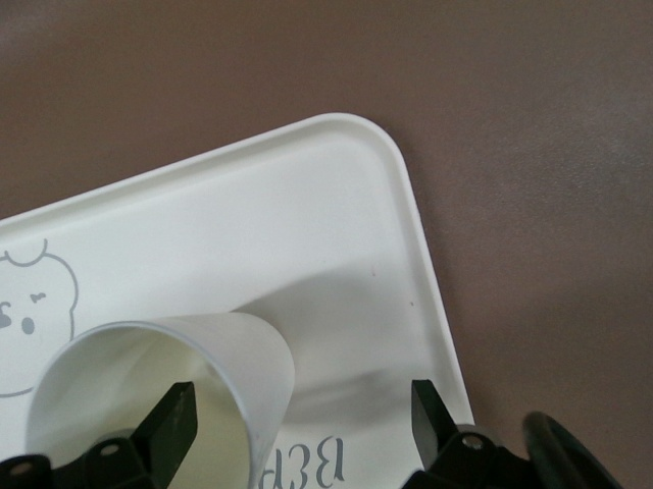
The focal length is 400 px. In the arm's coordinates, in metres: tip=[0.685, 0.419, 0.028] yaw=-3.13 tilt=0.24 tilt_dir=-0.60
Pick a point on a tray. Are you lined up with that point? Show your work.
Tray: at (307, 204)
Going straight down, the gripper lands at: (303, 389)
Gap right in the picture ≈ -0.003 m
Gap up in the picture ≈ 0.081 m
Picture right, in the arm's axes = (cos(yaw), sin(yaw)) = (cos(-3.13), sin(-3.13)) = (-1.000, -0.012)
Picture up, in the arm's axes = (-sin(yaw), cos(yaw)) = (0.012, -1.000)
Move = gap right × picture right + gap up × picture up = -0.003 × (-1.000, -0.012) + 0.081 × (0.012, -1.000) = (0.004, -0.081) m
Goal = tip + move = (0.685, 0.419) + (0.004, -0.081) = (0.689, 0.338) m
Distance to move = √(0.004² + (-0.081)²) = 0.081 m
Lined up (within 0.02 m)? 0.081 ≥ 0.02, so no
